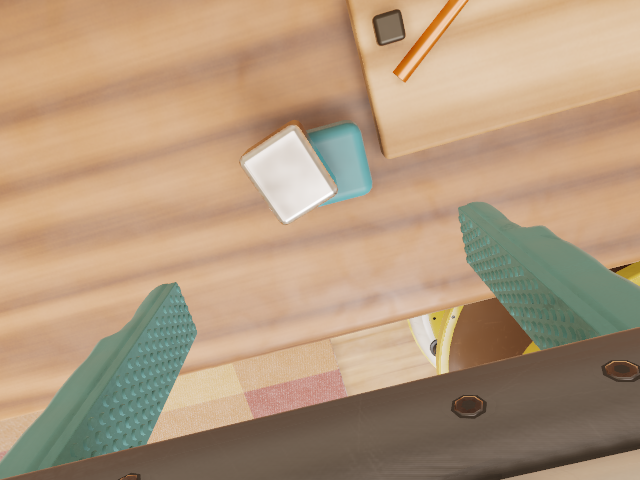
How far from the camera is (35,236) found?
0.357 meters

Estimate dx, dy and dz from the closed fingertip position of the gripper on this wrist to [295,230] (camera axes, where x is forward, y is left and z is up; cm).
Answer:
(17.2, 1.9, 2.0)

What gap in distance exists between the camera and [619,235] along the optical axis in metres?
0.362

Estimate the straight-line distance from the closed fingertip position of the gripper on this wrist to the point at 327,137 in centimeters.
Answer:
14.1

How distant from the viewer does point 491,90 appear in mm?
306

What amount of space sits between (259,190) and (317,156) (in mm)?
40

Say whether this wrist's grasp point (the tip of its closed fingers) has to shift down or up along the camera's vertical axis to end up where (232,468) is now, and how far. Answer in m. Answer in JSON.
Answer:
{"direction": "down", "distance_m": 0.019}

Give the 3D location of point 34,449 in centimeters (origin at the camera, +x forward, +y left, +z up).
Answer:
(10.2, 6.1, -4.5)

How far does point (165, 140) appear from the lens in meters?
0.335

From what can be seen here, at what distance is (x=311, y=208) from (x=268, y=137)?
4.8cm

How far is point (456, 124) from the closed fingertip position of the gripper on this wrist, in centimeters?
17.9

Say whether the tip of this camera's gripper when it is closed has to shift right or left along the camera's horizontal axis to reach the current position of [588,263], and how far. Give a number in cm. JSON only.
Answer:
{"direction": "right", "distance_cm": 6.3}

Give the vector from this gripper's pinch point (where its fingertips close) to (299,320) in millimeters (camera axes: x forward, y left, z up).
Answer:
(197, 17, -52)

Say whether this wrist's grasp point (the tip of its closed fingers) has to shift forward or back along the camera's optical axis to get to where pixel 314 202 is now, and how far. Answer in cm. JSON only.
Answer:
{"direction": "forward", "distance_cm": 9.7}

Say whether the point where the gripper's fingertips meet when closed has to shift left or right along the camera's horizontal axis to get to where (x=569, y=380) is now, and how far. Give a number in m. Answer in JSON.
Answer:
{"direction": "right", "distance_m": 0.033}

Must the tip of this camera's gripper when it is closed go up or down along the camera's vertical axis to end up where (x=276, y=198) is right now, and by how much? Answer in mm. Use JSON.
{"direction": "up", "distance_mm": 37}

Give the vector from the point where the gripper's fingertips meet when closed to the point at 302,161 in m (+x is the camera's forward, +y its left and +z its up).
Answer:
(0.088, 0.011, 0.058)

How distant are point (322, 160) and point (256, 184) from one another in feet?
0.139

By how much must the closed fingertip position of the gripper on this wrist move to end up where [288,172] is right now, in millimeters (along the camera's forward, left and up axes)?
(90, 19, 52)

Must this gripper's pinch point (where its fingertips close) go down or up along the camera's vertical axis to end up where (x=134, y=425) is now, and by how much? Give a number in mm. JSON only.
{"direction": "down", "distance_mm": 38}
